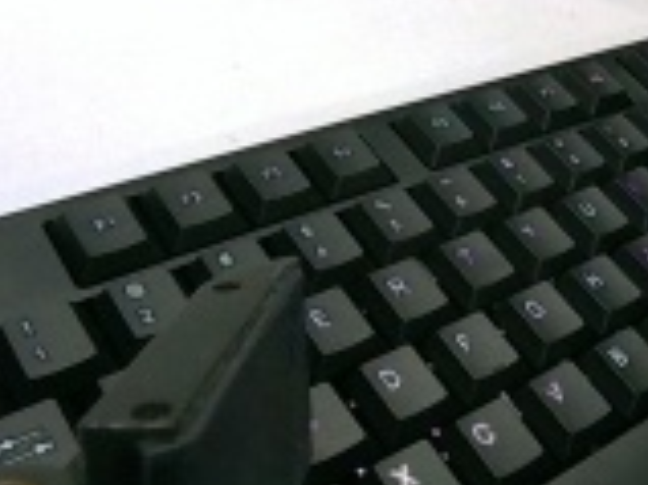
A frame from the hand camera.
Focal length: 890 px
* **distant one of the surface at (262, 165), the surface at (283, 438):** surface at (262, 165)
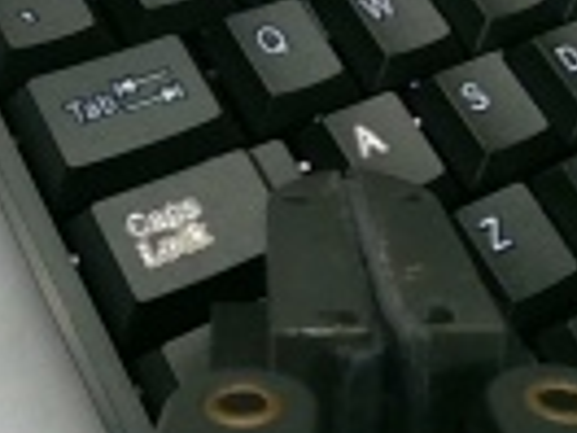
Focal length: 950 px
* **distant one of the surface at (120, 37), the surface at (404, 417):** surface at (120, 37)
